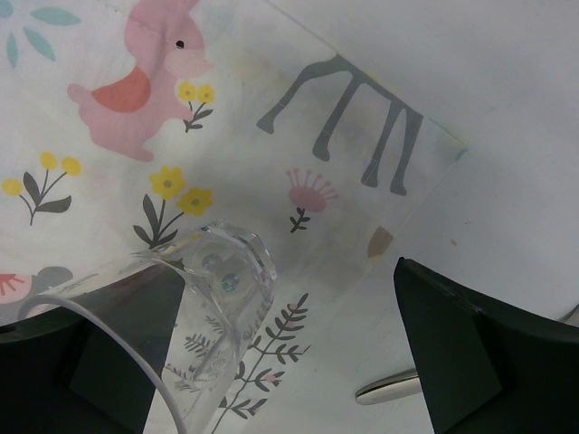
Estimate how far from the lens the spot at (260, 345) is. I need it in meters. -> It's roughly 0.189 m from the lens.
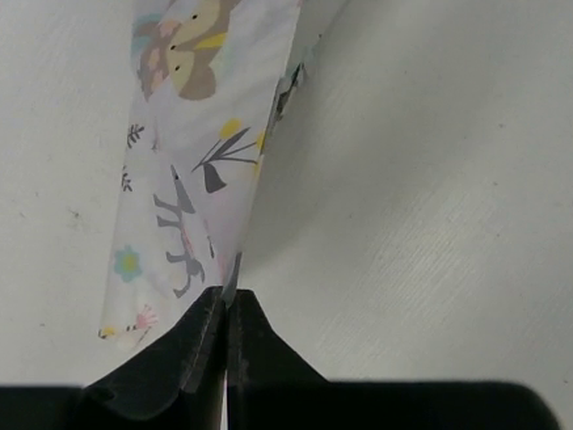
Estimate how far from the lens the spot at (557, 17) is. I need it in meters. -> It's roughly 0.355 m from the lens.
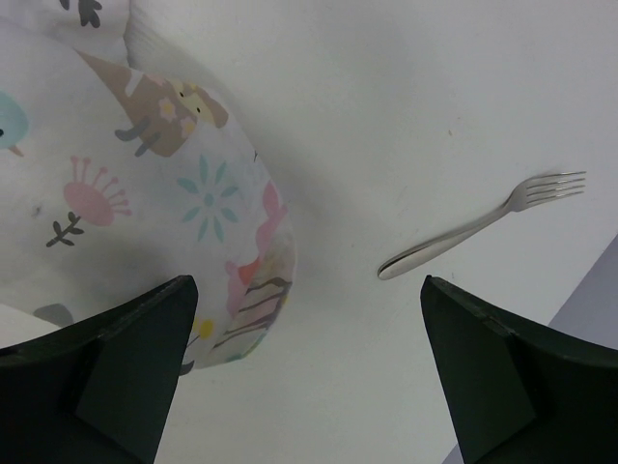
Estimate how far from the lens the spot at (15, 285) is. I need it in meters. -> It's roughly 0.119 m from the lens.
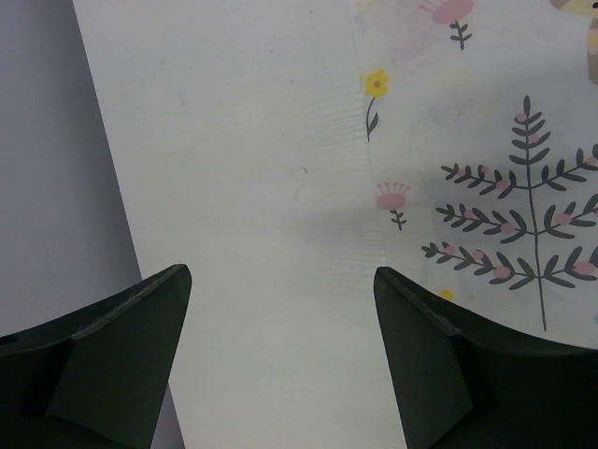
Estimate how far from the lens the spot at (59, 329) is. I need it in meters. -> It's roughly 0.081 m from the lens.
